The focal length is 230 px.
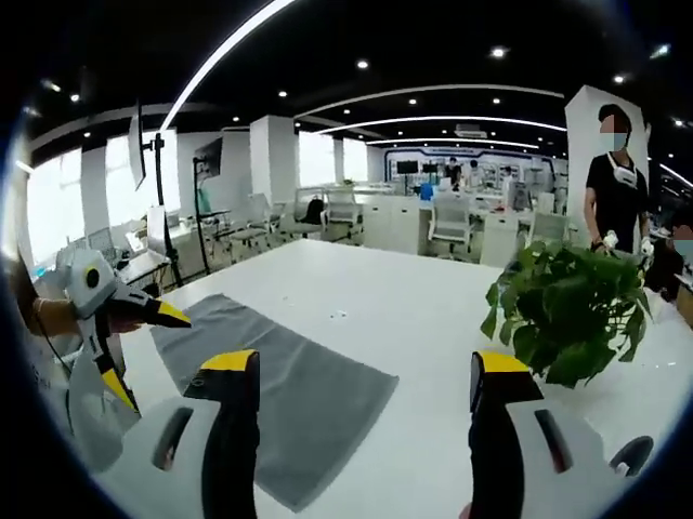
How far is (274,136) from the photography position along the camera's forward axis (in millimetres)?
4124

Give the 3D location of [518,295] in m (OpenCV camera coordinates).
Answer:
(0.307, 0.084, 0.362)

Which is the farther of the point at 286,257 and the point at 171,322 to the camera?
the point at 286,257

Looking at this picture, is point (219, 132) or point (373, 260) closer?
point (373, 260)

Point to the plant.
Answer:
(569, 307)

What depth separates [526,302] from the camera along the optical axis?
12.98 inches

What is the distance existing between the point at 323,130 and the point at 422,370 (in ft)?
20.95

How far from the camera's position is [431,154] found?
20.302 ft

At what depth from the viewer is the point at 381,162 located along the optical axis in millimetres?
6303

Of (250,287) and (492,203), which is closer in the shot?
(250,287)

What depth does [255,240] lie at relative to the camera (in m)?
3.74

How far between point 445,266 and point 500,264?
6.100 feet

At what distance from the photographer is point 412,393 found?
0.38 meters

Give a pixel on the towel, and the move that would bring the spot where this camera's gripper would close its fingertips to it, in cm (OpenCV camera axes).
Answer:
[291, 389], offset (-14.6, 21.9, 25.6)

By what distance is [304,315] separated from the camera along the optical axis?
2.111 ft

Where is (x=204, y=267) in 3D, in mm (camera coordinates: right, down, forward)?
(-2342, 229, 2892)

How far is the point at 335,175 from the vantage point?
6274 mm

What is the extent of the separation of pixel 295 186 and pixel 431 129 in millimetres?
4001

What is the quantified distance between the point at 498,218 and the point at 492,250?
14.68 inches
